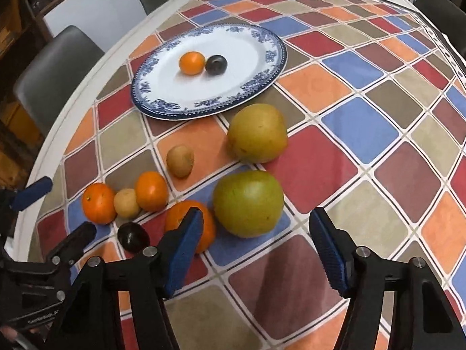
The green fruit @ (246,200) is roughly 4.7cm across.
The z-distance from the camera to the blue-rimmed white plate is 23.5cm.
